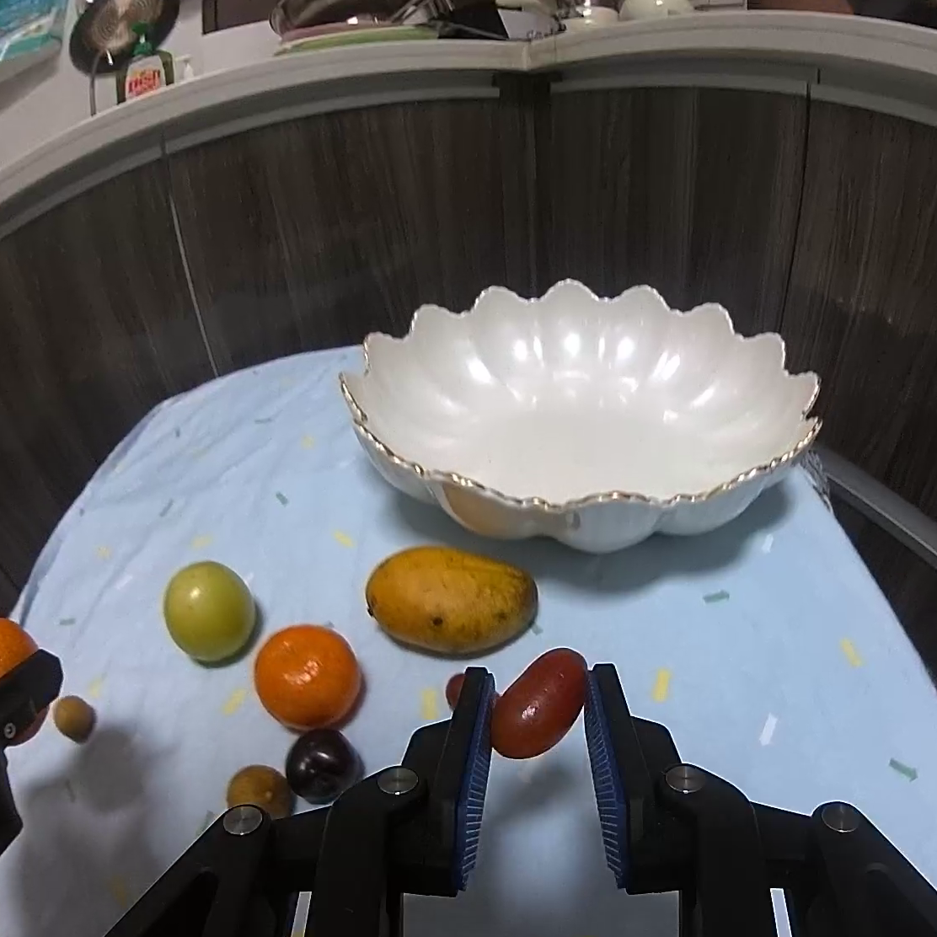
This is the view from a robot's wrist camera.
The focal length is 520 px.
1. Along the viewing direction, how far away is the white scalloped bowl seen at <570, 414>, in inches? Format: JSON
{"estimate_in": 14.3}
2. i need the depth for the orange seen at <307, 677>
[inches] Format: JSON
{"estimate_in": 7.2}
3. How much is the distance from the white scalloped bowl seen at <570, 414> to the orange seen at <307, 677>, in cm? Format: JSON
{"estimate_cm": 25.8}
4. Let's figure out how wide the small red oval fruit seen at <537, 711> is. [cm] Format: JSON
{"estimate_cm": 1.6}
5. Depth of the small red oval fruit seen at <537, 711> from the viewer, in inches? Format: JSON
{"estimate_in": 4.2}
